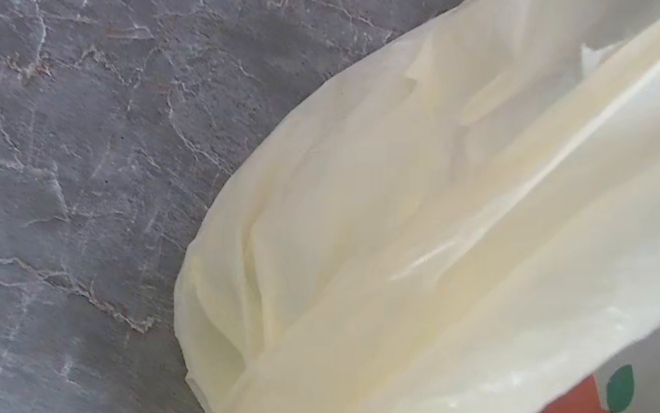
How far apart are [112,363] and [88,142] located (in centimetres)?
6.4

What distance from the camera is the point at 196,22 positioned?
18.0 cm

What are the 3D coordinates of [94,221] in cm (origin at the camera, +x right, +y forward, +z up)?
(-7.3, 15.6, -0.4)

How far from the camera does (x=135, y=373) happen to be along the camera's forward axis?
0.156 m

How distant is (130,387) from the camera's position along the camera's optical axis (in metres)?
0.155

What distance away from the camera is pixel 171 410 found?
6.30 inches

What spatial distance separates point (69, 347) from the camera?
148 mm

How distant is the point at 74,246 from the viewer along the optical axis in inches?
5.99

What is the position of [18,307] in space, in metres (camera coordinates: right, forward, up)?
(-0.091, 0.142, -0.028)

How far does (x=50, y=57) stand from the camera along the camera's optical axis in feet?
0.509

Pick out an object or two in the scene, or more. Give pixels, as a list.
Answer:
- plastic bag (543, 158)

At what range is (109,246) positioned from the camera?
157 millimetres
